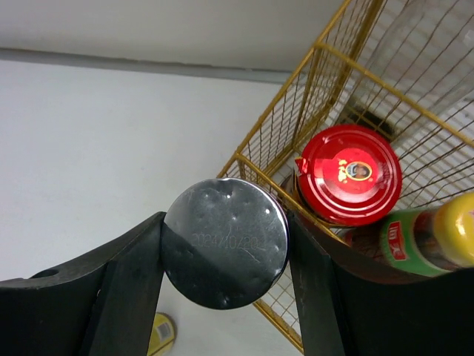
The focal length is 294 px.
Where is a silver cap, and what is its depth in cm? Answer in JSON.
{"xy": [224, 242], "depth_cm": 12.3}
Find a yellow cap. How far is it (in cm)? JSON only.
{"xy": [461, 228], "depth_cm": 12.0}
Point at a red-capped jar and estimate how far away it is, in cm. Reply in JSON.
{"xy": [348, 174], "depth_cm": 18.0}
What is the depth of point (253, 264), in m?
0.120
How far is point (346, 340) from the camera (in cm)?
7.1
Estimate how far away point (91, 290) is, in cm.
7.1
